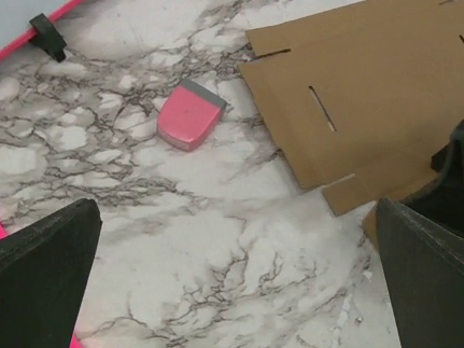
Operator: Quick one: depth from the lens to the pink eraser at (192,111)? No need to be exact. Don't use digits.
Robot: Three hundred eighty-one millimetres
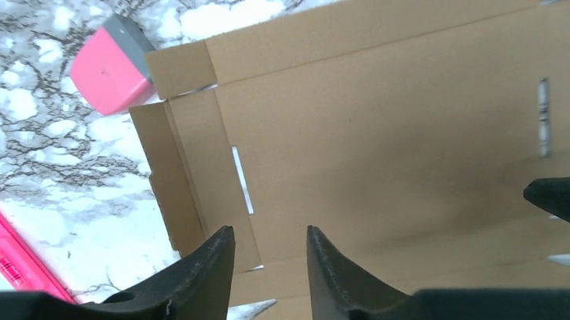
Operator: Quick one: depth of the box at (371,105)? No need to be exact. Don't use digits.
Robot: Two hundred thirteen millimetres
